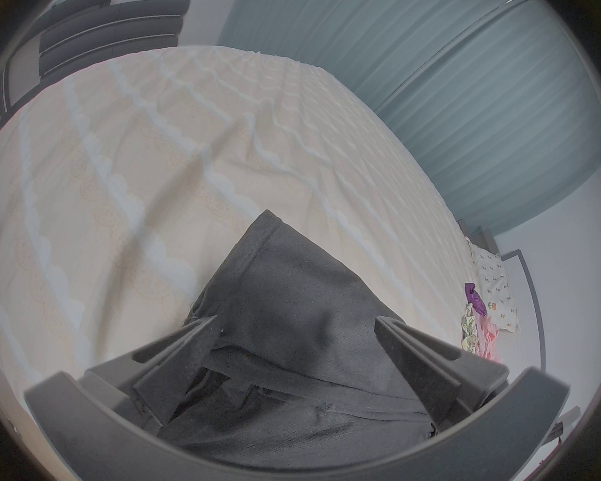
I want the one farther from the camera, the point at [220, 288] or the point at [351, 211].
the point at [351, 211]
In this image, is the point at [192, 167] over 10 centimeters away from the camera?
yes
For this image, is the point at [366, 282] less than 50 centimeters away from the camera?
yes
Which object lies further away from the lens, the point at [413, 238] or the point at [273, 96]?
the point at [413, 238]
So is the point at [284, 276] further from the camera than 30 centimeters, would you say?
no
what's the real distance the point at [273, 96] to the point at [351, 211]
Answer in centimeters.
26.2 centimeters
